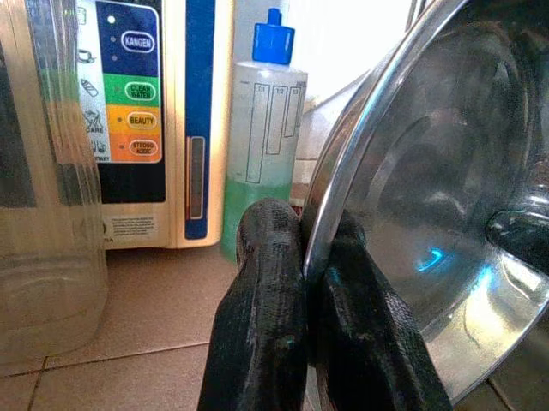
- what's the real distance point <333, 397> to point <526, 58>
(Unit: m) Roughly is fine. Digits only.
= 0.14
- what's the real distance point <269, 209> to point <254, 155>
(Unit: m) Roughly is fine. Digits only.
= 0.19
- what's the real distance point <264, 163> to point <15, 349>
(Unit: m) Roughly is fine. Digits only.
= 0.20
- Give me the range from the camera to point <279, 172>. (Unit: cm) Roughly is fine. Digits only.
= 28
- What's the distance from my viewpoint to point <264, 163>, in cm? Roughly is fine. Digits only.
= 27
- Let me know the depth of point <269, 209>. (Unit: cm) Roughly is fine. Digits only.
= 9
